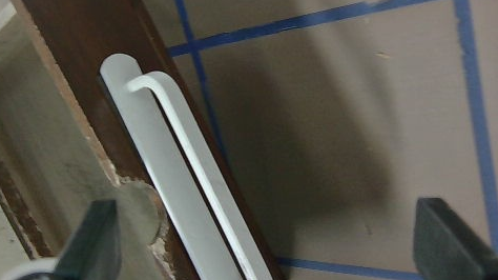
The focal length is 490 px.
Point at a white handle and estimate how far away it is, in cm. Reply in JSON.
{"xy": [129, 85], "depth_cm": 30.1}
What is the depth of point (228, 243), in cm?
31.2
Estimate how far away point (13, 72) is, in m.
0.369
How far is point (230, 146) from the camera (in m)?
0.482
